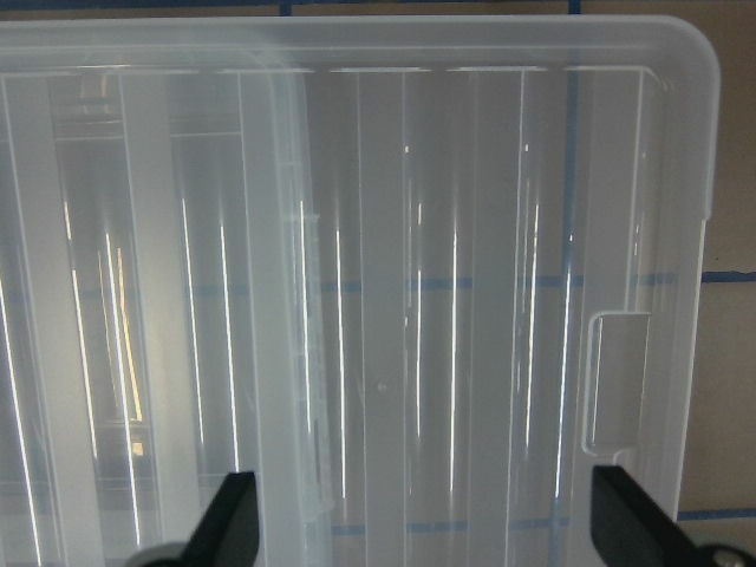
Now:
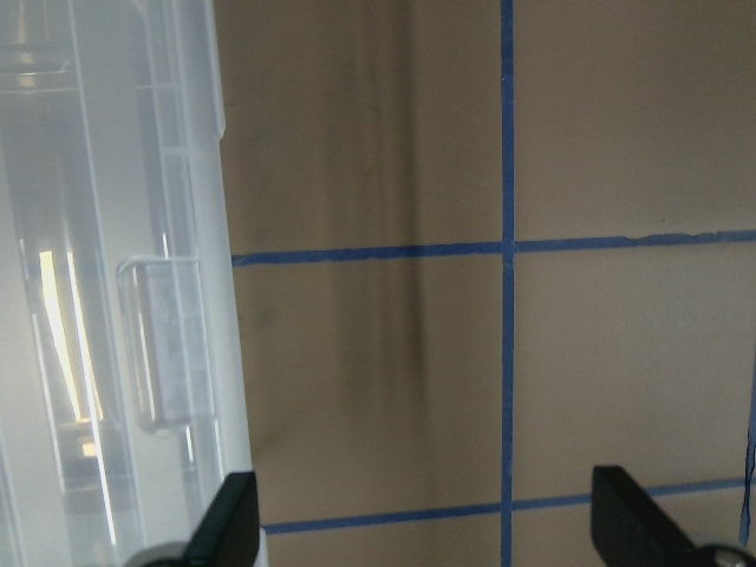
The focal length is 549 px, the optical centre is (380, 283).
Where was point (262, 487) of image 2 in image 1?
[331, 490]
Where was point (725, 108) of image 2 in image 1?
out of view
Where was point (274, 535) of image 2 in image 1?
[340, 534]
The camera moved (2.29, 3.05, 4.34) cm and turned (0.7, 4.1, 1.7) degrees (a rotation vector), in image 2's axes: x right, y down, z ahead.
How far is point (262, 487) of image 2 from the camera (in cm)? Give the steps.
Same point in image 1: (331, 490)
Lens distortion: small
With the camera's turn undone = (331, 490) rotated by (-0.7, -4.1, -1.7) degrees = (297, 501)
Shift in x = 297 - 262 = 35 px
Pixels from centre = 297 - 380 = -83 px
Depth = (focal length * move right - pixels from centre * move ahead) / shift = (549 * 2.29 - (-83) * 4.34) / 35 = (1257.21 - (-360.22)) / 35 = 1617.43 / 35 = 46.2 cm
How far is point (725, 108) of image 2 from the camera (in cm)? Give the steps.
Same point in image 1: out of view, so can't triangulate
Depth by eye ≈ 45.6 cm
